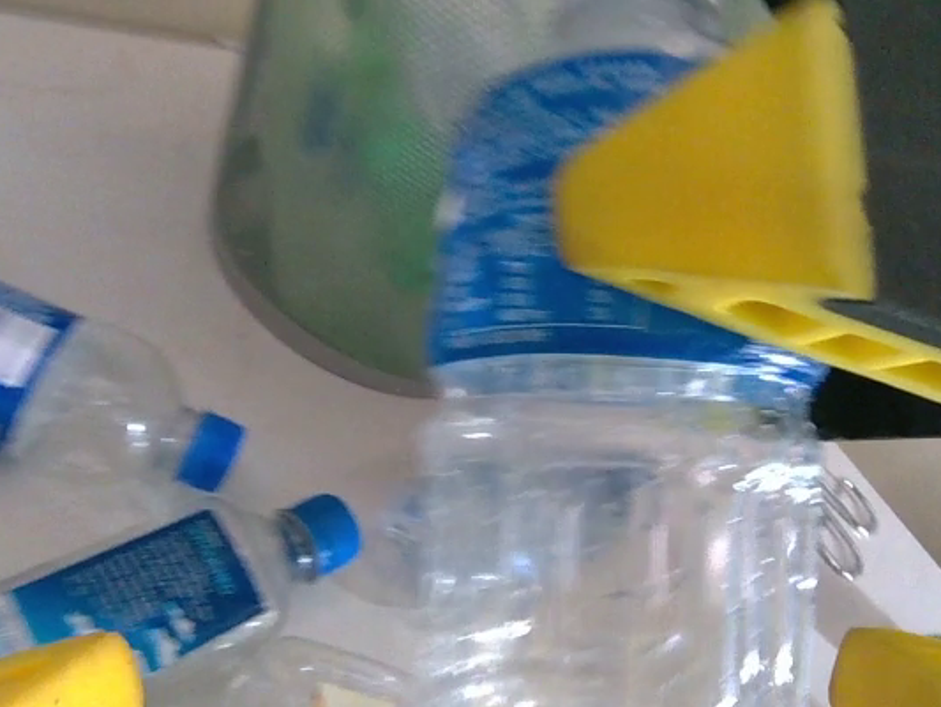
**Question:** The labelled bottle @ <34, 382> stays put; if you carried the blue-capped bottle @ <622, 455> there, would you move it right or left across the image?
**Answer:** left

**Question:** Toward the labelled bottle @ <34, 382>: does the blue-capped bottle @ <622, 455> go closer to the camera or farther from the camera?
**Answer:** farther

